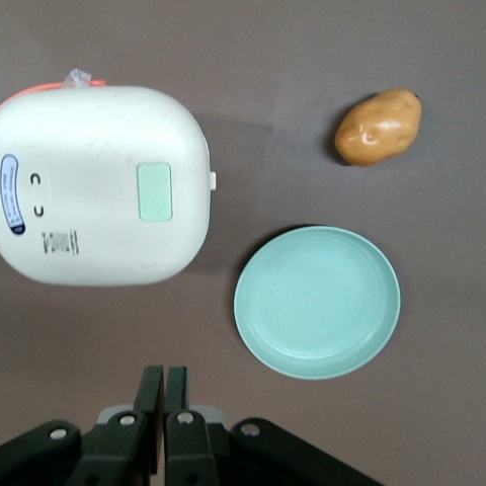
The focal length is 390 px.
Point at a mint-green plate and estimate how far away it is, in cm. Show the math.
Position in the image: (318, 294)
Opposite edges: (234, 302), (399, 302)
Size in the image = 399 − 234 = 165 px
Actual size ≈ 19.7 cm
Depth = focal length × actual size ÷ size in the image = 390 × 19.7 ÷ 165 = 46.6 cm
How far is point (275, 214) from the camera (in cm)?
47.5
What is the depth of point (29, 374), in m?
0.556
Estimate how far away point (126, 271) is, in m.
0.319
